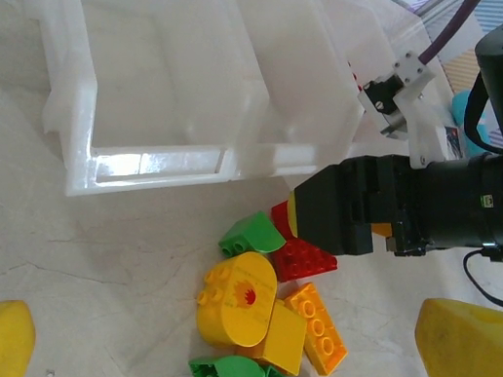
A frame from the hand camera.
### Fingers open to 3 centimeters. Is the yellow lego located at (238, 296) narrow enough for them?
(a) Yes
(b) No
(b) No

### Judging by the image, which way, down or up, should the yellow lego located at (238, 296) go to reach the green curved brick located at (252, 234)?
(a) down
(b) up
(b) up

